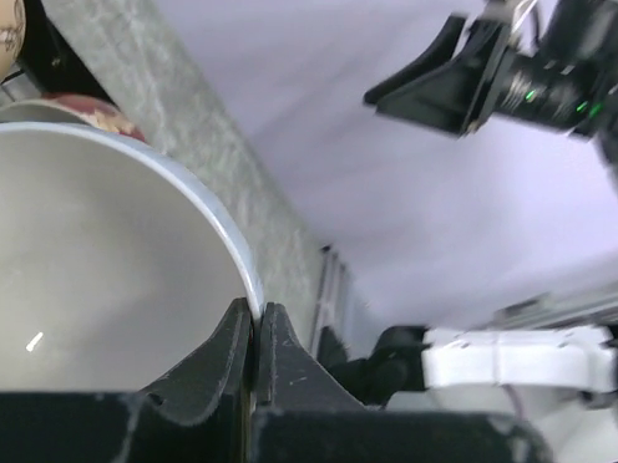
The z-distance from the camera to pixel (180, 411) is 68 millimetres.
In this photo, of pixel (349, 21) and pixel (191, 306), the one closer to the camera is pixel (191, 306).
Comparing how far pixel (243, 227) and pixel (565, 222) are from the camera, the farther is pixel (565, 222).
The distance from pixel (180, 411) to pixel (349, 21) is 682 millimetres.
